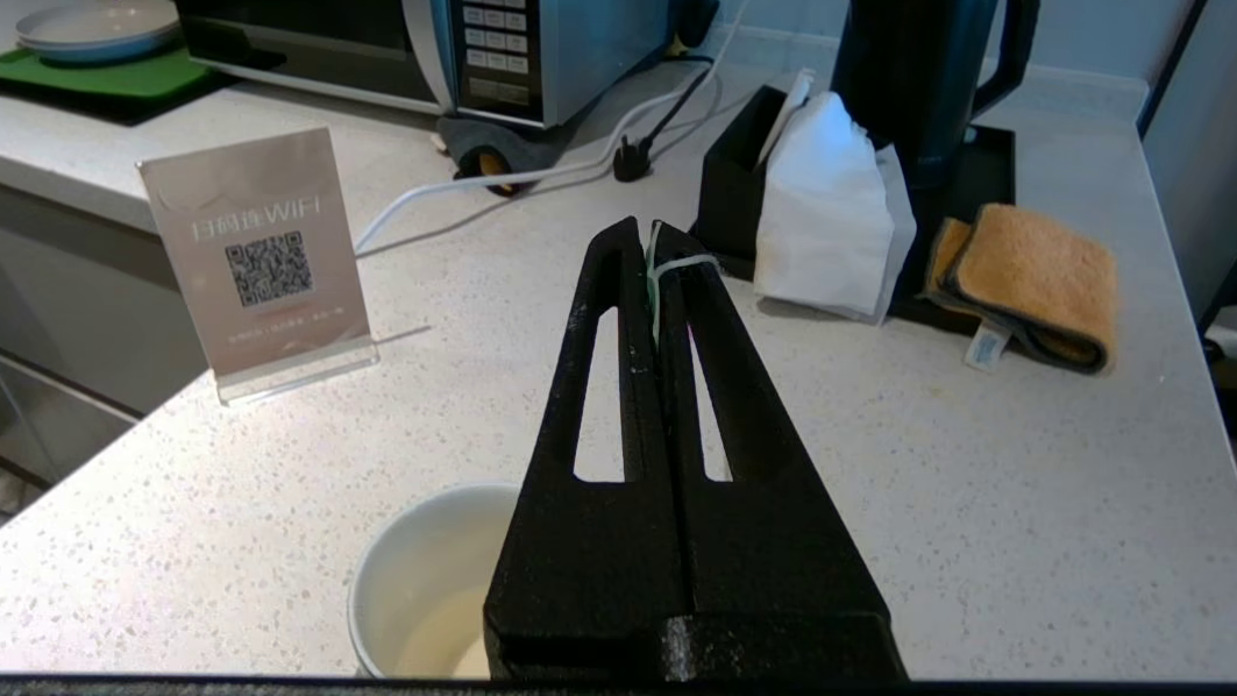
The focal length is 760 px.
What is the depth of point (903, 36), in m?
0.612
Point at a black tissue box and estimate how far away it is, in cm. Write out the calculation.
Pixel: (731, 196)
Endpoints: (703, 173), (764, 184)
Size in pixels = sqrt((764 - 703)**2 + (184 - 173)**2) = 62 px
Real size ~ 4.3 cm
Depth = focal length * real size / size in pixels = 760 * 4.3 / 62 = 52.7 cm
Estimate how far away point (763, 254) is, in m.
0.524
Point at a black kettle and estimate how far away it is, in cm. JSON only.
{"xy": [923, 56], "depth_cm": 61.7}
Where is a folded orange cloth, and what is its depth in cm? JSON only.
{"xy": [1032, 283], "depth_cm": 51.7}
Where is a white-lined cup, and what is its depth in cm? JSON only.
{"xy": [405, 567], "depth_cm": 28.5}
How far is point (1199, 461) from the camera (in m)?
0.429
